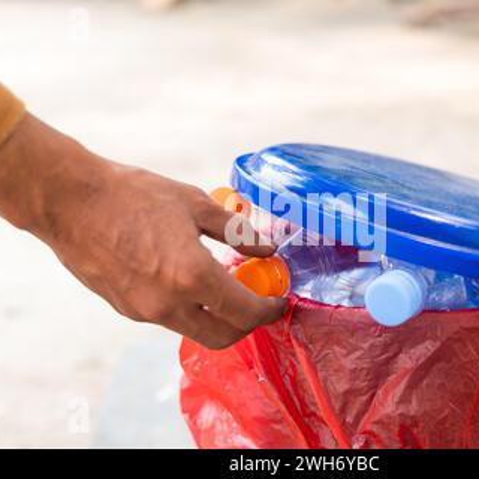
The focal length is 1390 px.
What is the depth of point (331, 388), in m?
0.944
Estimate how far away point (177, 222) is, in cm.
84.8
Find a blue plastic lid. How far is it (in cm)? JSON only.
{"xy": [425, 216], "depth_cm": 89.5}
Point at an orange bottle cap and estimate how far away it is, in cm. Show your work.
Position in the image: (264, 276)
Endpoints: (235, 270), (288, 282)
Span in pixels = √((288 - 235)² + (282 - 270)²) = 54 px
Real span ≈ 3.5 cm
Depth = focal length × real span / span in pixels = 1390 × 3.5 / 54 = 90.1 cm
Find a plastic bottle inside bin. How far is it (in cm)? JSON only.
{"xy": [428, 292], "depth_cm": 91.8}
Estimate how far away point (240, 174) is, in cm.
95.6
